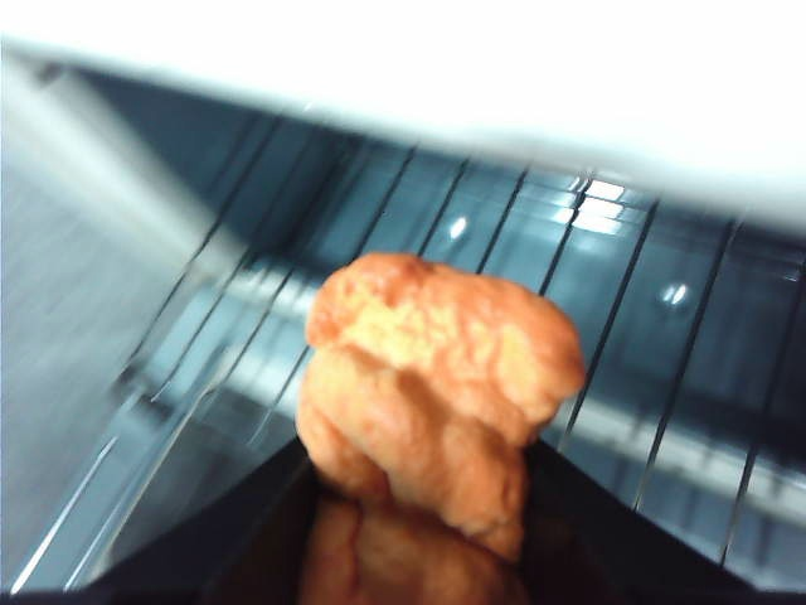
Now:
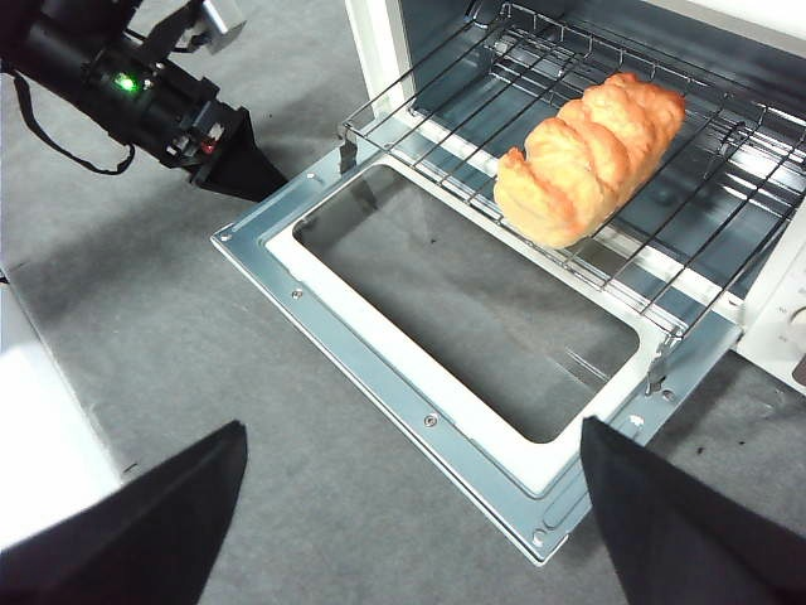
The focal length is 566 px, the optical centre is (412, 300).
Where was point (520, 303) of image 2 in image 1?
hidden
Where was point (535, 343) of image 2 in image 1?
out of view
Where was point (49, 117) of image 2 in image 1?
out of view
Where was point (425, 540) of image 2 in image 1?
out of view
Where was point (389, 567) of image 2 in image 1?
out of view
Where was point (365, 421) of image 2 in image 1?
out of view
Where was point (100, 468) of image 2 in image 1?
out of view
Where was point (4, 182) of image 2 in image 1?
out of view
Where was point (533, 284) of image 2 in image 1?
hidden
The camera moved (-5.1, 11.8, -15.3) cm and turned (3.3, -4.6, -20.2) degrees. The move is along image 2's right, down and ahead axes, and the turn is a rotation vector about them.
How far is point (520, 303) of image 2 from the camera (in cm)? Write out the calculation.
Same point in image 1: hidden, so can't triangulate
Depth by eye ≈ 37.5 cm
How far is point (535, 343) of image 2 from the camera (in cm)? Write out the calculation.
Same point in image 1: out of view, so can't triangulate
Depth by eye ≈ 35.8 cm
